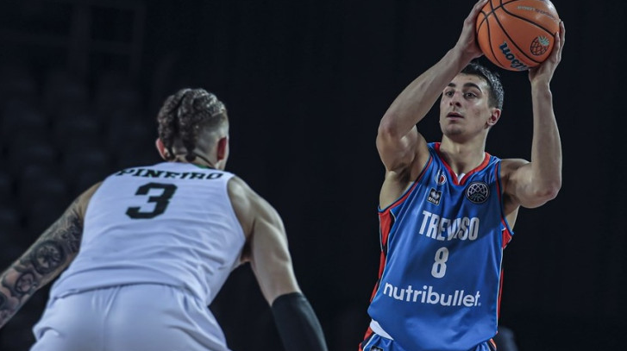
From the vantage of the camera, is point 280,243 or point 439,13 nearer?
point 280,243

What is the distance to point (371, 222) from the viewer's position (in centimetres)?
1911

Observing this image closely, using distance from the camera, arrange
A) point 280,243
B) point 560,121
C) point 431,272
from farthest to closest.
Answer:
point 560,121
point 431,272
point 280,243

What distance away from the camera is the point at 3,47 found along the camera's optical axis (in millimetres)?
20411

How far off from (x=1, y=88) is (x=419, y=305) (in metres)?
11.8

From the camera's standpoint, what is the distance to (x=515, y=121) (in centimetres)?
1888

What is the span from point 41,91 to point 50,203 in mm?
1976

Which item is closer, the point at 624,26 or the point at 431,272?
the point at 431,272

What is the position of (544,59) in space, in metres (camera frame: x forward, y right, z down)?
(8.36, 1.13, -0.57)

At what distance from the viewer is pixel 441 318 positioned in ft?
27.0

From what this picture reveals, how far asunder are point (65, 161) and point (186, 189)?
1325 centimetres

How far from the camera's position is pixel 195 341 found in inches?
214

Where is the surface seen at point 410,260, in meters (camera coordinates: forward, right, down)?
(8.36, 0.48, 0.41)

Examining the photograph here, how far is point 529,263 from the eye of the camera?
18.8 metres

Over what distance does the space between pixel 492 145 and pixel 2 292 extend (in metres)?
13.3

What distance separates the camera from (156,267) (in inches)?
219

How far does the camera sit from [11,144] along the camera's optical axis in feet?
61.8

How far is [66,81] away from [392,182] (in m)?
11.3

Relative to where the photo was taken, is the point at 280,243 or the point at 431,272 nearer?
the point at 280,243

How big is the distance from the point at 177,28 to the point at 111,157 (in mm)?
2040

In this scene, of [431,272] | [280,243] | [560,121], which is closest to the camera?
[280,243]

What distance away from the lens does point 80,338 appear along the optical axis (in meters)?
5.31

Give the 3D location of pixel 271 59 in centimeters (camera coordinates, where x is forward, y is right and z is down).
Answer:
(1985, -49, -134)
